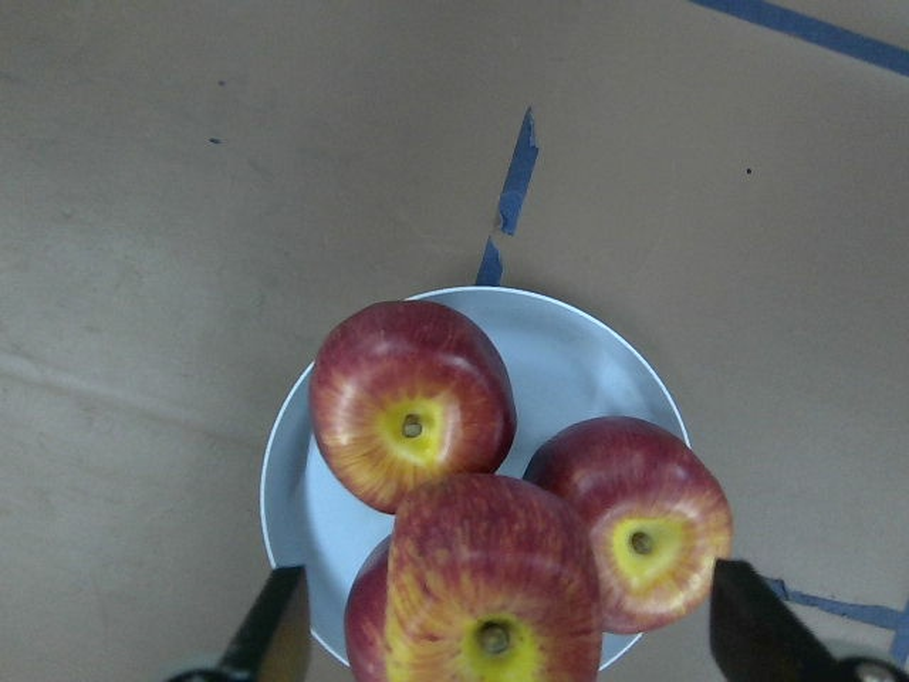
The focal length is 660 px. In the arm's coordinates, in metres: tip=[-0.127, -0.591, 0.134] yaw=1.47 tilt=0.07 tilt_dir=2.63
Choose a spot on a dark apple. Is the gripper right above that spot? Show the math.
Dark apple: at (487, 567)
Going straight down, the gripper lands at: (504, 572)
Error right in the image: about -0.004 m
Error up in the image: about 0.001 m
Image right, in the arm's axes = (cos(yaw), sin(yaw)) = (cos(1.47), sin(1.47)) = (0.101, 0.995)
Image up, in the arm's axes = (-sin(yaw), cos(yaw)) = (-0.995, 0.101)
Move = error right * image right + error up * image up = -0.004 * (0.101, 0.995) + 0.001 * (-0.995, 0.101) = (-0.001, -0.004) m
Goal = tip + move = (-0.127, -0.591) + (-0.001, -0.004) = (-0.128, -0.595) m
Length of the move = sqrt((-0.001)^2 + (-0.004)^2) = 0.004 m
Lined up (within 0.02 m)? 0.004 < 0.02, so yes
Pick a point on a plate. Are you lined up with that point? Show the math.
Plate: at (575, 370)
Going straight down, the gripper lands at: (504, 572)
Error right in the image: about 0.042 m
Error up in the image: about 0.039 m
Image right, in the arm's axes = (cos(yaw), sin(yaw)) = (cos(1.47), sin(1.47)) = (0.101, 0.995)
Image up, in the arm's axes = (-sin(yaw), cos(yaw)) = (-0.995, 0.101)
Move = error right * image right + error up * image up = 0.042 * (0.101, 0.995) + 0.039 * (-0.995, 0.101) = (-0.035, 0.046) m
Goal = tip + move = (-0.127, -0.591) + (-0.035, 0.046) = (-0.162, -0.545) m
Length of the move = sqrt((-0.035)^2 + 0.046^2) = 0.058 m
Lined up (within 0.02 m)? 0.058 >= 0.02, so no
